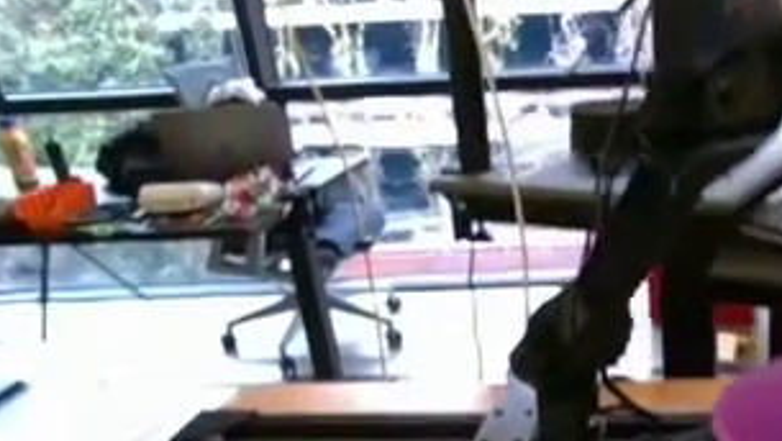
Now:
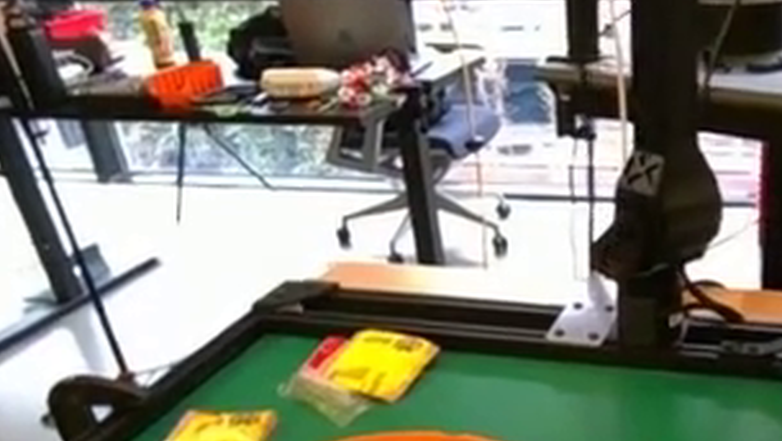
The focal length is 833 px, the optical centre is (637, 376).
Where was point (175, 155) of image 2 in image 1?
[35, 268]
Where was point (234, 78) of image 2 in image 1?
[106, 194]
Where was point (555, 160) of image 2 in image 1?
[437, 245]
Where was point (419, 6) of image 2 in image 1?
[293, 108]
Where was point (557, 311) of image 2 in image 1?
[479, 420]
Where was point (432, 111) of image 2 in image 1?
[318, 215]
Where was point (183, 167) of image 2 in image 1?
[46, 283]
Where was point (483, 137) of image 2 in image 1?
[371, 235]
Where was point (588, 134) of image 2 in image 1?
[485, 237]
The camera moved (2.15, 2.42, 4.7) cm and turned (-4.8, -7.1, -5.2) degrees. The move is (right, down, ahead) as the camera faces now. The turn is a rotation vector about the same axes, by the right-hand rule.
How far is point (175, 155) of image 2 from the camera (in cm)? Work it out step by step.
In image 1: (35, 268)
Lens distortion: too large to triangulate
Estimated depth ≈ 368.9 cm
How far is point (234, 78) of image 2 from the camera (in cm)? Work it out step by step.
In image 1: (106, 194)
Lens distortion: small
Corrected for the turn = (106, 194) rotated by (4.8, 7.1, 5.2) degrees = (251, 93)
Disparity in x = 251 - 234 = 17 px
Pixels from centre = 251 - 637 = -386 px
Depth = (focal length · move right - pixels from centre · move ahead) / disparity = (833 · 2.15 - (-386) · 4.7) / 17 = (1790.95 - (-1814.2)) / 17 = 3605.15 / 17 = 212.1 cm
